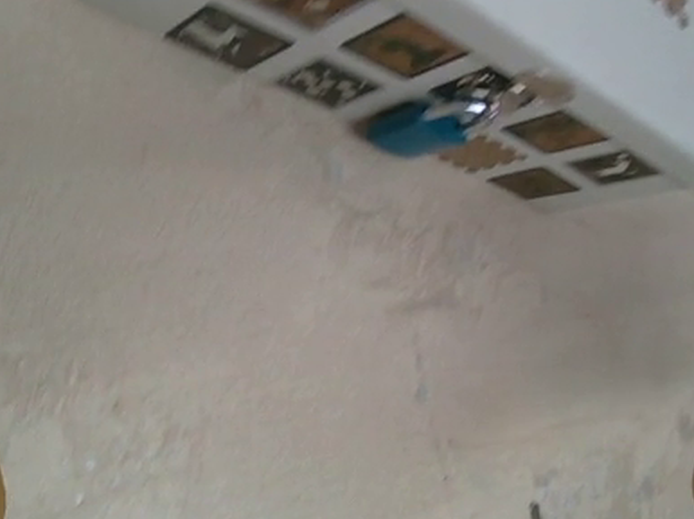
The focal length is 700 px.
camera-nearest of the point at 520,40 and the tiny blue padlock at 418,126:
The point at 520,40
the point at 349,38 depth estimate:
0.191 metres
camera depth of the point at 502,130:
0.242 metres
point-to-point distance the point at 502,130–the point at 279,43:
0.088 metres
camera range to the point at 94,51:
0.187 metres
